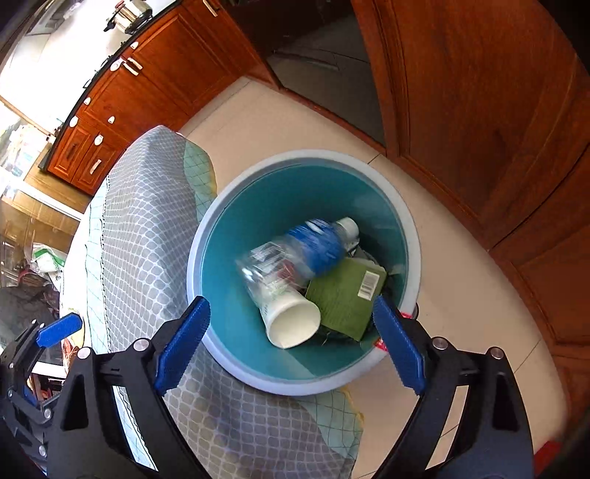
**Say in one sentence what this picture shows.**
A round teal bin holding a plastic bottle, a white cup and a green box stands on a tiled kitchen floor, with your blue-tipped gripper fingers in front of it.

**What's the camera depth reading for the cup seen at (291, 323)?**
261 millimeters.

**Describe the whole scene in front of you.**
You are looking down into a teal bin with a pale rim that has a bottle, a white cup and a green box inside. A grey patterned cloth hangs beside it, and reddish-brown wooden cabinets stand around a beige tiled floor. Your black gripper with blue pads reaches in from the bottom of the view.

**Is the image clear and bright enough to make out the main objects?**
Yes, the scene is well lit and the main objects are clear enough to make out.

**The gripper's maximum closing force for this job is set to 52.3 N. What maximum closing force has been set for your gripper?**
The maximum closing force is set to 52.3 N.

